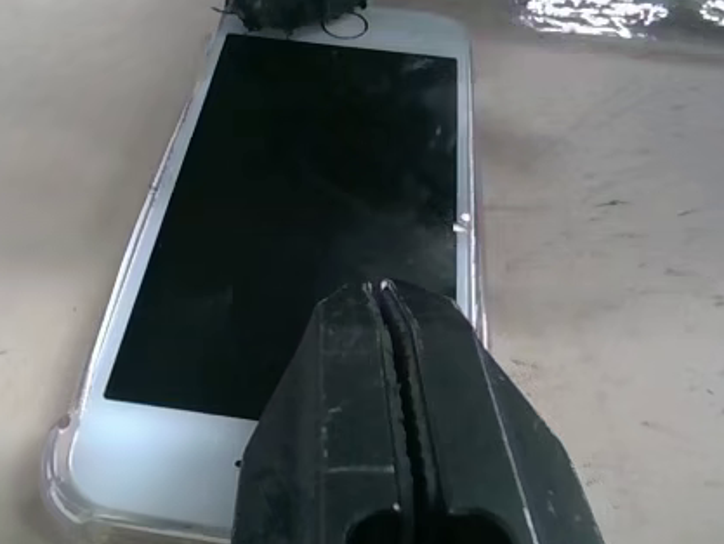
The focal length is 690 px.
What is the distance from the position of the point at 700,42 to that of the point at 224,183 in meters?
0.139

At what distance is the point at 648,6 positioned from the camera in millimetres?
199

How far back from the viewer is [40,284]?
4.43 inches

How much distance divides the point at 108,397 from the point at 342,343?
4.0 cm

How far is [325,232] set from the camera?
12.1 cm

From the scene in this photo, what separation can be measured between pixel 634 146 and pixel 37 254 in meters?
0.125

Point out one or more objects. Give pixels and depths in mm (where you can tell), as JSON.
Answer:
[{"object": "clear plastic phone case", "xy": [72, 489]}, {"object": "white smartphone", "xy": [296, 190], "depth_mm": 126}]

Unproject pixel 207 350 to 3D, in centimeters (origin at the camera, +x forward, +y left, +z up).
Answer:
(10.3, 2.4, -1.2)

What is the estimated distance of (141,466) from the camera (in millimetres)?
90

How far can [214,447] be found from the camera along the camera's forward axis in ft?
0.304

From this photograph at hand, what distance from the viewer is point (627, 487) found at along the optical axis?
3.94 inches

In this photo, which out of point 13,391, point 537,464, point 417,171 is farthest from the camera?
point 417,171

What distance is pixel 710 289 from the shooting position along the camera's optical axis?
0.421 ft

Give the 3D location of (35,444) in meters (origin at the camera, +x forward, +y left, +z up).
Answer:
(0.094, 0.047, -0.025)

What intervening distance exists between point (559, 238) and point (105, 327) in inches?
3.29

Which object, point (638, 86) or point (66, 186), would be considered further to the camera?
point (638, 86)

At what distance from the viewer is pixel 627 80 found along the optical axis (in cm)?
17.2

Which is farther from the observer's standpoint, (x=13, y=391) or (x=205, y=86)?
(x=205, y=86)
